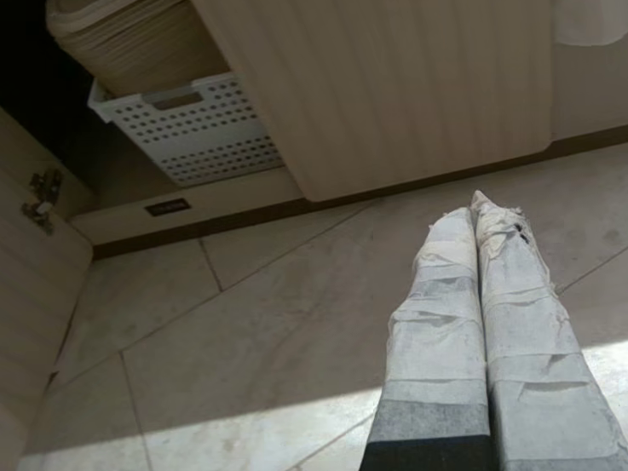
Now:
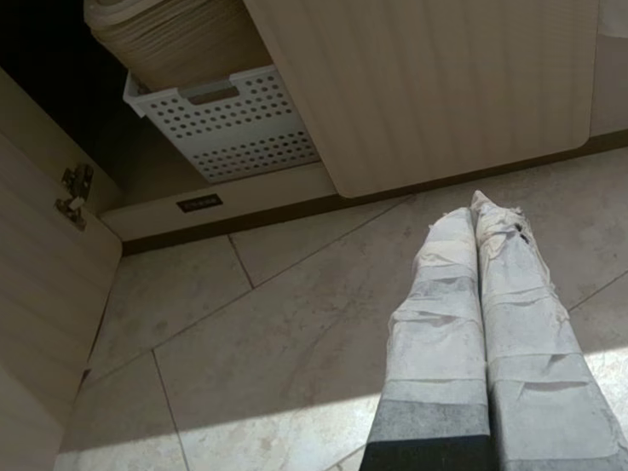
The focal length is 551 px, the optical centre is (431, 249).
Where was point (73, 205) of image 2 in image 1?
[41, 210]
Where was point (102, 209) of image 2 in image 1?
[72, 214]
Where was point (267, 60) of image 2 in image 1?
[227, 68]
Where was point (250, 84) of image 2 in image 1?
[213, 90]
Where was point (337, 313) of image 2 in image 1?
[302, 315]
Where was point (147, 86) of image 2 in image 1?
[113, 92]
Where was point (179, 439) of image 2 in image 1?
[143, 440]
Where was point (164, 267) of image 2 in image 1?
[135, 270]
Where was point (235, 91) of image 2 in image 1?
[199, 97]
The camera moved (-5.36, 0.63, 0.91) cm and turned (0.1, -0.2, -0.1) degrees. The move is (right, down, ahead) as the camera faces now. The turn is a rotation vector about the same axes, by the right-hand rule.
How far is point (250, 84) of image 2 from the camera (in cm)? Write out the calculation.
Match in image 1: (213, 90)
Lens distortion: small
Without the rotation = (213, 90) rotated by (-0.1, 0.2, 0.1) degrees = (216, 91)
Parallax in x = 216 - 250 = -34 px
Pixels from centre = 216 - 431 = -215 px
Depth = (focal length * move right - pixels from centre * move ahead) / parallax = (551 * (-5.36) - (-215) * 0.91) / (-34) = (-2953.36 - (-195.65)) / (-34) = -2757.71 / (-34) = 81.1 cm
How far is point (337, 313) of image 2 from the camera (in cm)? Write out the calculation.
Match in image 1: (302, 315)
Lens distortion: small
Without the rotation = (302, 315) rotated by (-0.1, 0.2, 0.1) degrees = (304, 316)
Parallax in x = 304 - 337 = -33 px
Pixels from centre = 304 - 431 = -127 px
Depth = (focal length * move right - pixels from centre * move ahead) / parallax = (551 * (-5.36) - (-127) * 0.91) / (-33) = (-2953.36 - (-115.57)) / (-33) = -2837.79 / (-33) = 86.0 cm
